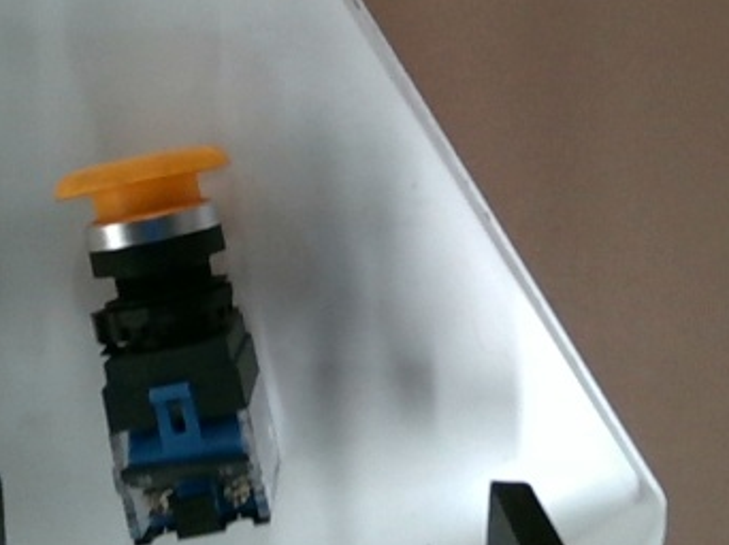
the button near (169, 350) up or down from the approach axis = up
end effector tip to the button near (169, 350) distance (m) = 0.035
